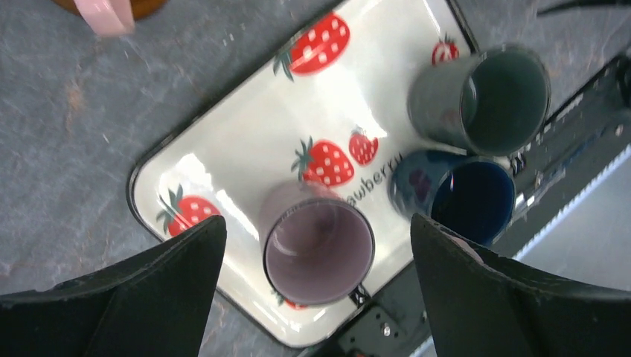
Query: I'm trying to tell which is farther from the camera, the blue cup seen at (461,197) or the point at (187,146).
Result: The blue cup seen at (461,197)
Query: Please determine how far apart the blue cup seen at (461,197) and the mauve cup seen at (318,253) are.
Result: Around 16.1 cm
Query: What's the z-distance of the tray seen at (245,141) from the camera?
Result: Around 29.6 cm
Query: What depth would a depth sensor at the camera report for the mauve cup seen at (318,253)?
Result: Around 32.5 cm
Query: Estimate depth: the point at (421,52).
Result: Around 32.1 cm
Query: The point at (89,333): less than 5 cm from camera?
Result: No
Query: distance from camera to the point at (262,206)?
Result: Around 31.4 cm
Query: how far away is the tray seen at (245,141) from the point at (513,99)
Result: Around 25.0 cm
